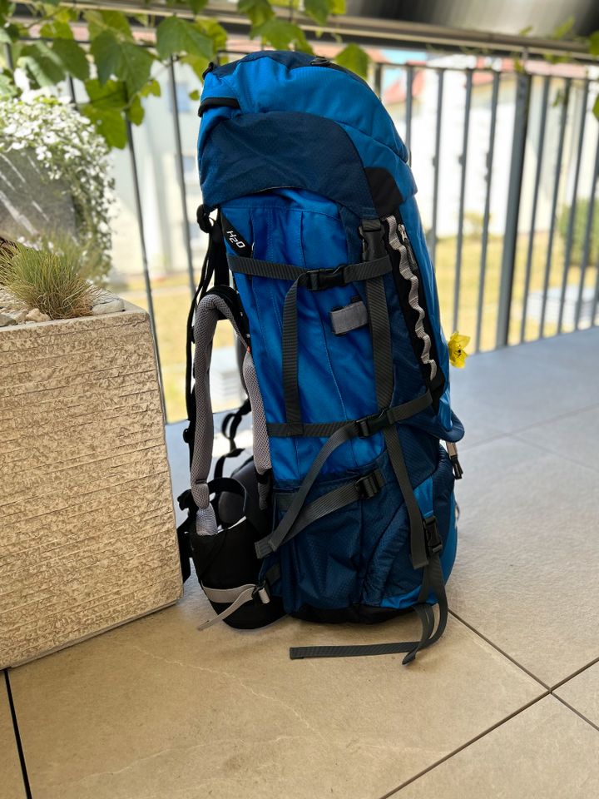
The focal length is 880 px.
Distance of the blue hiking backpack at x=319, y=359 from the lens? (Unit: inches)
About 44.6 in.
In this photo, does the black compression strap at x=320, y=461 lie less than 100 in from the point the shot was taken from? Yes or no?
Yes.
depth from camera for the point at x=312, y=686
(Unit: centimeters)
About 113.2 cm.
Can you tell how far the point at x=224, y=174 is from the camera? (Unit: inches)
About 43.6 in.
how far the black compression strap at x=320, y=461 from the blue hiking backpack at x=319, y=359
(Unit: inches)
About 5.2 in.
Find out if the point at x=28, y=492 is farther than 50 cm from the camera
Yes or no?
Yes.
